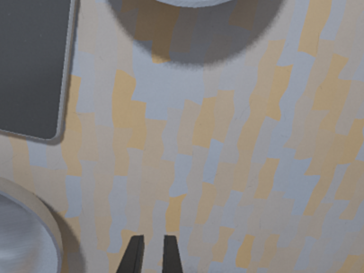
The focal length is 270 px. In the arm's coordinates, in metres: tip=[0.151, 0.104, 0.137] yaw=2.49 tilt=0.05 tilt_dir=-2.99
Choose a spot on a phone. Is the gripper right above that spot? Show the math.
Phone: pixel (13, 48)
Going straight down, the gripper lands at: (160, 132)
Error right in the image ≈ -0.100 m
Error up in the image ≈ 0.070 m
Image right, in the arm's axes = (cos(yaw), sin(yaw)) = (cos(2.49), sin(2.49)) = (-0.795, 0.606)
Image up, in the arm's axes = (-sin(yaw), cos(yaw)) = (-0.606, -0.795)
Move = error right * image right + error up * image up = -0.100 * (-0.795, 0.606) + 0.070 * (-0.606, -0.795) = (0.037, -0.116) m
New position = tip + move = (0.151, 0.104) + (0.037, -0.116) = (0.188, -0.012) m
Distance to move = sqrt(0.037^2 + (-0.116)^2) = 0.122 m
Lined up (within 0.02 m)? 0.122 >= 0.02, so no
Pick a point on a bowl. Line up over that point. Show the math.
Bowl: pixel (1, 245)
Going straight down, the gripper lands at: (160, 132)
Error right in the image ≈ -0.158 m
Error up in the image ≈ -0.116 m
Image right, in the arm's axes = (cos(yaw), sin(yaw)) = (cos(2.49), sin(2.49)) = (-0.795, 0.606)
Image up, in the arm's axes = (-sin(yaw), cos(yaw)) = (-0.606, -0.795)
Move = error right * image right + error up * image up = -0.158 * (-0.795, 0.606) + (-0.116) * (-0.606, -0.795) = (0.196, -0.004) m
New position = tip + move = (0.151, 0.104) + (0.196, -0.004) = (0.347, 0.100) m
Distance to move = sqrt(0.196^2 + (-0.004)^2) = 0.196 m
Lined up to begin with (within 0.02 m)? 0.196 >= 0.02, so no
